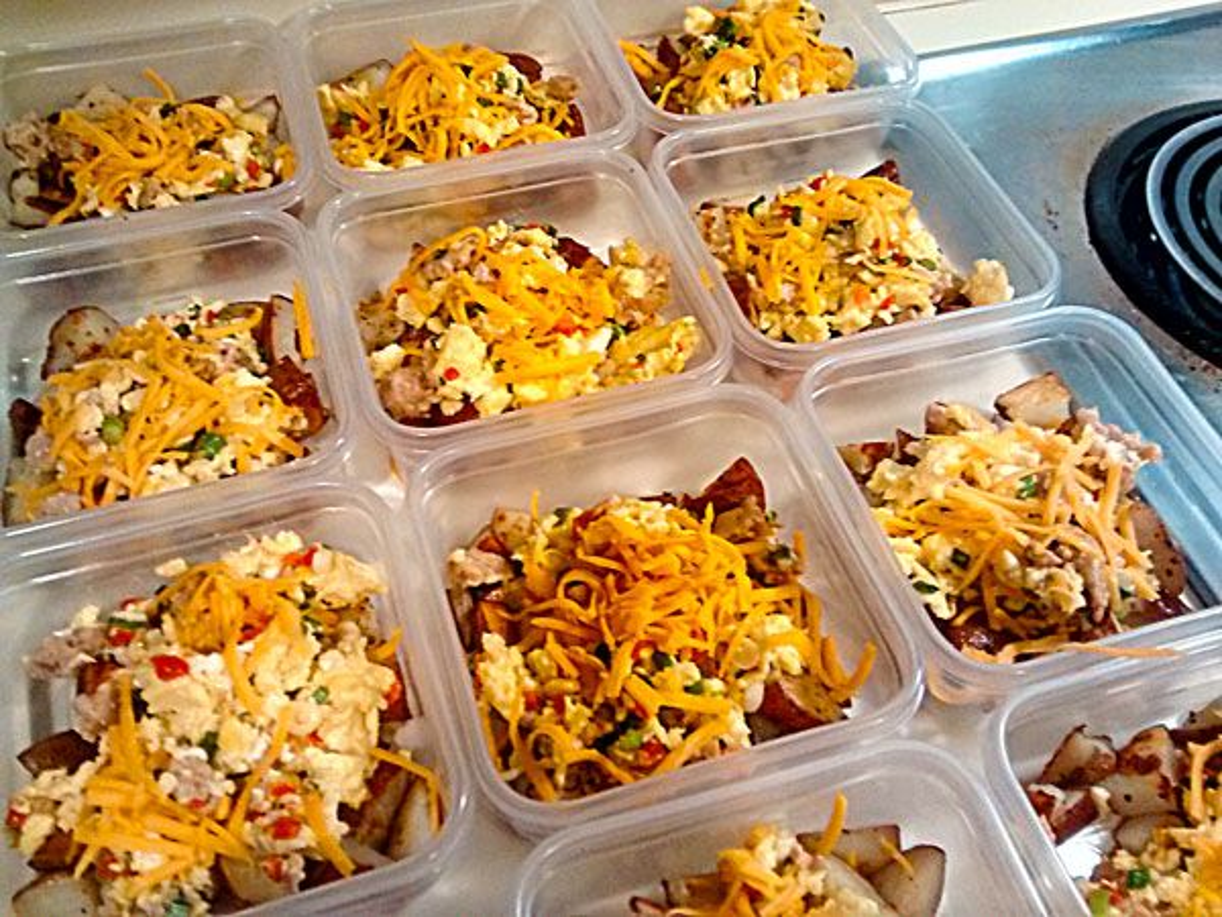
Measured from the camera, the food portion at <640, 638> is 0.551 meters away.
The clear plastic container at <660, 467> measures 0.150 meters across.
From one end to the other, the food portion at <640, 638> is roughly 0.117 meters.
